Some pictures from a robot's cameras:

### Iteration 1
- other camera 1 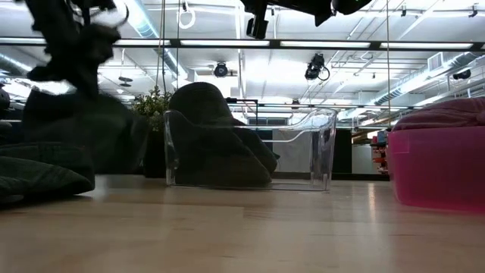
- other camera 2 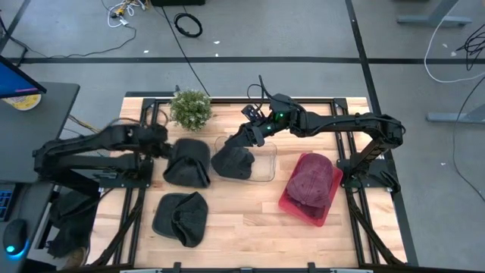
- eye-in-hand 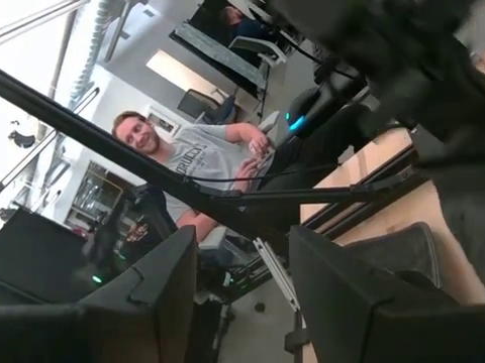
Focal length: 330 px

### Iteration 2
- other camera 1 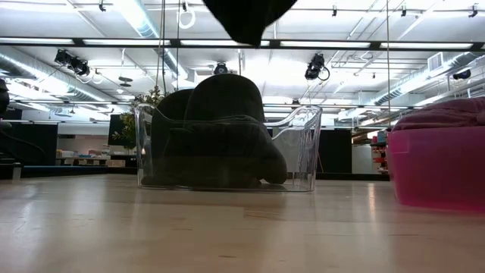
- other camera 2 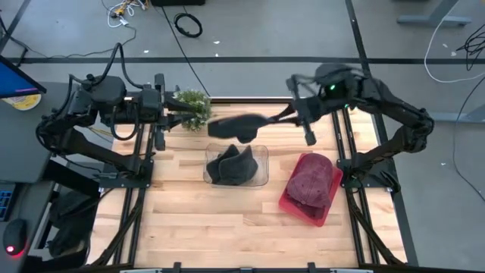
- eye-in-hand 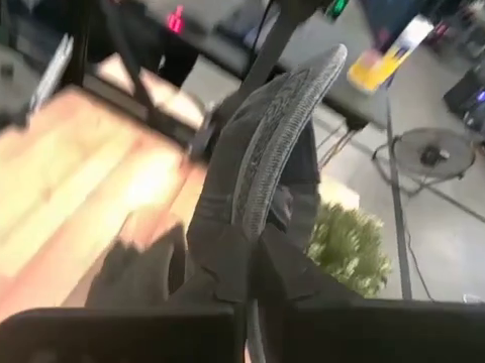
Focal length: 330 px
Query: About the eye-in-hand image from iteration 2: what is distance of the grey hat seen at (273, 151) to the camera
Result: roughly 10.3cm
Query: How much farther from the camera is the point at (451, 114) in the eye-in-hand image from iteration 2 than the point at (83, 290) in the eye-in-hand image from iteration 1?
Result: 296.2cm
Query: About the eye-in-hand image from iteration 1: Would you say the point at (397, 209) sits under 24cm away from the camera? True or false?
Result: false
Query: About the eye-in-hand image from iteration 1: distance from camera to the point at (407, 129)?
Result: roughly 61.8cm
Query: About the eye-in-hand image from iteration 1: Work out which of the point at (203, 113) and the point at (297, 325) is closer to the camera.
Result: the point at (297, 325)
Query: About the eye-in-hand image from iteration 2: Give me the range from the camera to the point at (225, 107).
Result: roughly 65.1cm
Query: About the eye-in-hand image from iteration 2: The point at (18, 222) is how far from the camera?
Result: roughly 48.2cm
